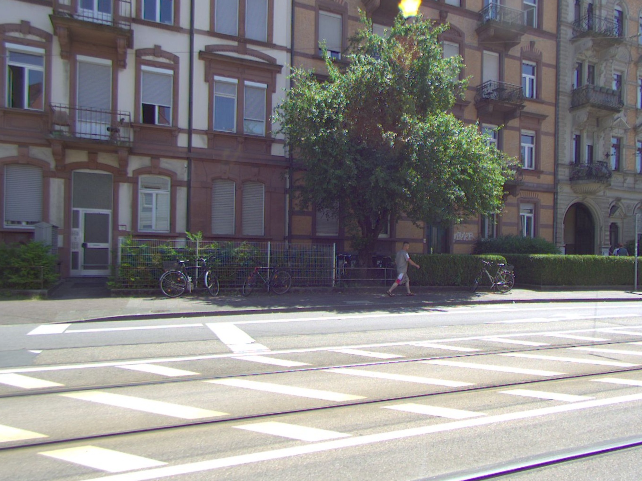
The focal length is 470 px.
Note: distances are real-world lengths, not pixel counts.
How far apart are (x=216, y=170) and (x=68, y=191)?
5081mm

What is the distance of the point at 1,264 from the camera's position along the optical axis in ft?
40.5

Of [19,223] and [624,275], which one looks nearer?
[19,223]

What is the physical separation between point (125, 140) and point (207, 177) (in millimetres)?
3114

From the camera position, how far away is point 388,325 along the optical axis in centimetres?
891

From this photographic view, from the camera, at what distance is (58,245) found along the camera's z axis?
1600 cm

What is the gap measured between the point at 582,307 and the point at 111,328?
11.1 metres

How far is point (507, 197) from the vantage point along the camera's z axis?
23.6 meters

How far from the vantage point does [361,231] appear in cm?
1644

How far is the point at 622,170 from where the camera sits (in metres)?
26.8

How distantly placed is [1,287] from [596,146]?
28.1 meters

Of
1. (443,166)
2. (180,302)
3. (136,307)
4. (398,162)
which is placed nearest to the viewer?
(136,307)

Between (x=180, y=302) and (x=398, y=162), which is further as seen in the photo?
(x=398, y=162)

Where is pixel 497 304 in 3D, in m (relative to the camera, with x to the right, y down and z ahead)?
(4.76, 1.66, 12.43)

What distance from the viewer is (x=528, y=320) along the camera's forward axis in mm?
9518

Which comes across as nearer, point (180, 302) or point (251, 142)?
point (180, 302)

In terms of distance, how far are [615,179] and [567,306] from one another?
18641 millimetres

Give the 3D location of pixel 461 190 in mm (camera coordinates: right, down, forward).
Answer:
(4576, -1546, 15011)

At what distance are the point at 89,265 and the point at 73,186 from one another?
2.68m

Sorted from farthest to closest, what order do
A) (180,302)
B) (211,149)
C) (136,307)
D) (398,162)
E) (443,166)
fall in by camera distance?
(211,149), (398,162), (443,166), (180,302), (136,307)

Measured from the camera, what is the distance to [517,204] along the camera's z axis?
79.1 ft

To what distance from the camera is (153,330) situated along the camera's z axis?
8413mm

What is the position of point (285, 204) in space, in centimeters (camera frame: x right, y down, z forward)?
(-143, -140, 1905)
